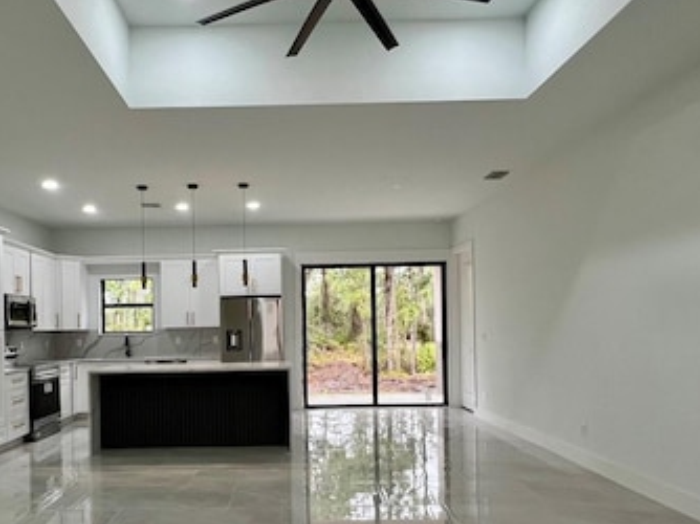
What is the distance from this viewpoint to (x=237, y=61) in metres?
4.06

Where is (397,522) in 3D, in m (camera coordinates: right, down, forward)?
(0.28, 1.66, 3.44)

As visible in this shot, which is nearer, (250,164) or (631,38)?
(631,38)

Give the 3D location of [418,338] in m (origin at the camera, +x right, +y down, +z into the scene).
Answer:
(1.00, 1.25, 8.95)

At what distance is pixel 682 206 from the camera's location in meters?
4.06

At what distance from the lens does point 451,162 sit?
5.87m

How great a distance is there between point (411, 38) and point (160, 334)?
5950mm

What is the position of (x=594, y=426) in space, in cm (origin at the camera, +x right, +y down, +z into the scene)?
(201, 142, 490)

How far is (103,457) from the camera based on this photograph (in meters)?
5.13

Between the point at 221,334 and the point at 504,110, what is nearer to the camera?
the point at 504,110

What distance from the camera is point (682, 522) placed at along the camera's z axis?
11.8ft

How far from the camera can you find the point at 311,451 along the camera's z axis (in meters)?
5.52

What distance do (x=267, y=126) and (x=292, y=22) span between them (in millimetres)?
773

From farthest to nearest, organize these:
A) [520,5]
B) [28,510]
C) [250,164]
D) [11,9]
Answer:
[250,164] > [520,5] > [28,510] > [11,9]

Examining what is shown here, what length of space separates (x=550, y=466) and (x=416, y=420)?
8.74 feet

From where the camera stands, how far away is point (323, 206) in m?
7.54

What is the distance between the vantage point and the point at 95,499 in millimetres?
3771

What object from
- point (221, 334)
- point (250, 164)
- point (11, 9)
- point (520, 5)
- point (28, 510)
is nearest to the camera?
point (11, 9)

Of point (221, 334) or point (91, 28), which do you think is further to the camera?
point (221, 334)

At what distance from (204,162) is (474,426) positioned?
4.50m

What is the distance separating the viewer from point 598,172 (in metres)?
5.08

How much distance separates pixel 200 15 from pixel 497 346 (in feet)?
16.9

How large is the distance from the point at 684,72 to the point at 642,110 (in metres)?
0.48
